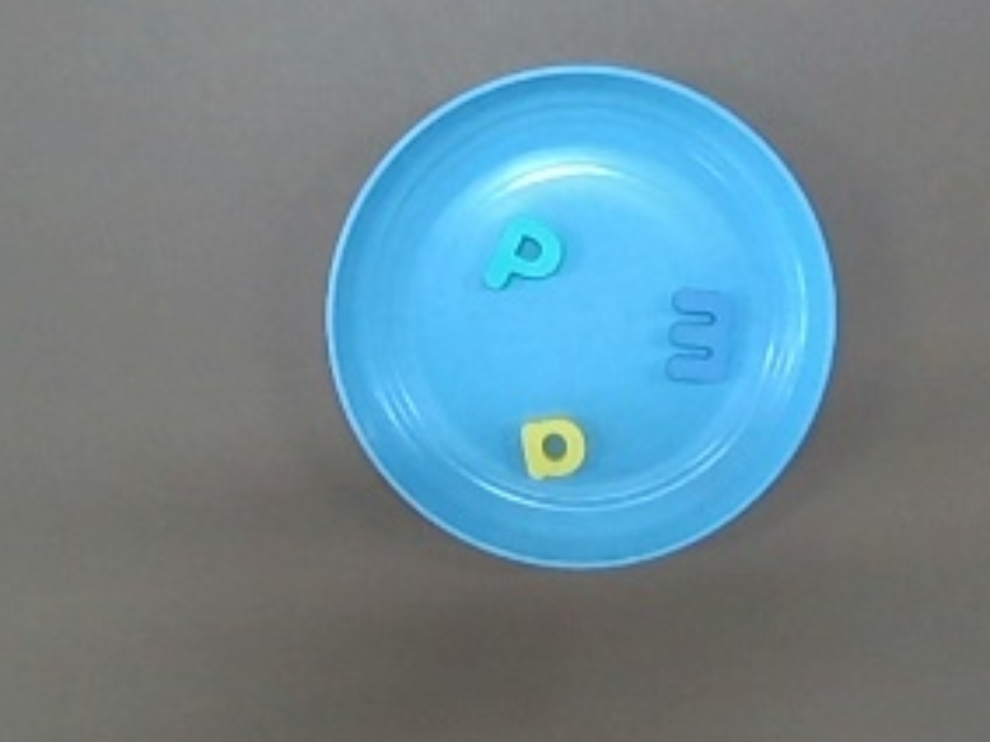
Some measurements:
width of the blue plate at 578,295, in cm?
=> 19.6cm
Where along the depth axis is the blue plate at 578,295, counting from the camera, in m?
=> 0.547m or so.
